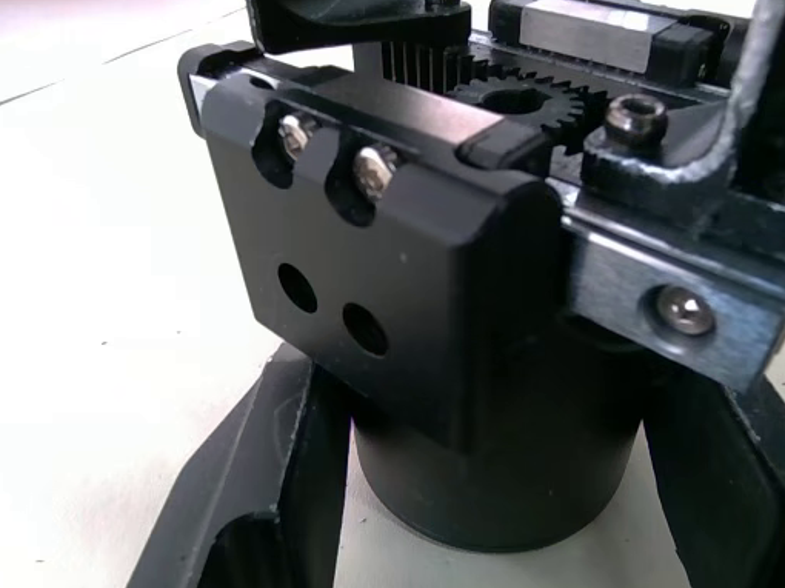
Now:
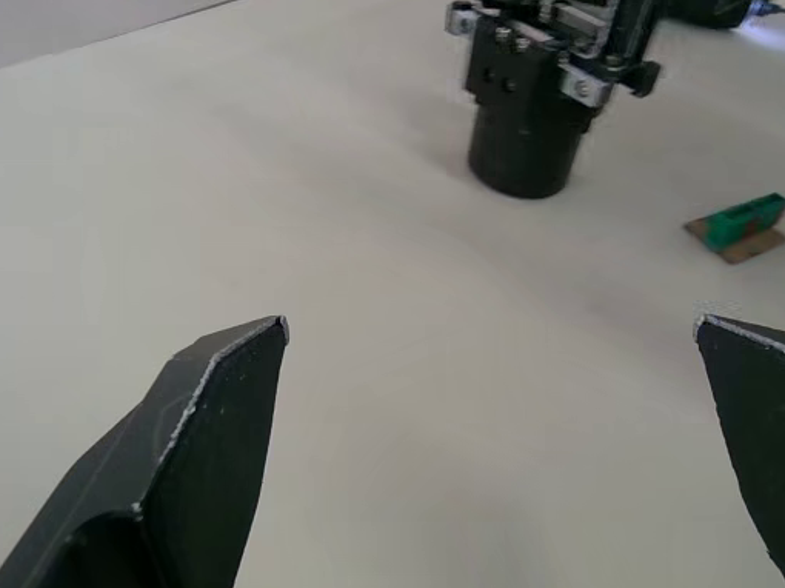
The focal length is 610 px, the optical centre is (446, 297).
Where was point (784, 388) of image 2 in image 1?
on the gripper
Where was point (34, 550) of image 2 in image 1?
on the gripper
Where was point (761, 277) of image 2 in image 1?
out of view
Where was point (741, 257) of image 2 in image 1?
out of view
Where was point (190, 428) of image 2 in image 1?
on the gripper
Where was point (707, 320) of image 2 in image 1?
on the gripper
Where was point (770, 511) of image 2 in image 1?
on the gripper
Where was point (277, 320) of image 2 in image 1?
on the gripper
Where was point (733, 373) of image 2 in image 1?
on the gripper
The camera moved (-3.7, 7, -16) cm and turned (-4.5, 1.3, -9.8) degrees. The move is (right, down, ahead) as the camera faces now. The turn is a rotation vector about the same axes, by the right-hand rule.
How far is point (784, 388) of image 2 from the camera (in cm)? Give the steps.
Match in image 1: it moves with the camera, so can't triangulate
Depth ≈ 7.7 cm
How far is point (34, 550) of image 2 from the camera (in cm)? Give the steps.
Match in image 1: it moves with the camera, so can't triangulate
Depth ≈ 5.4 cm
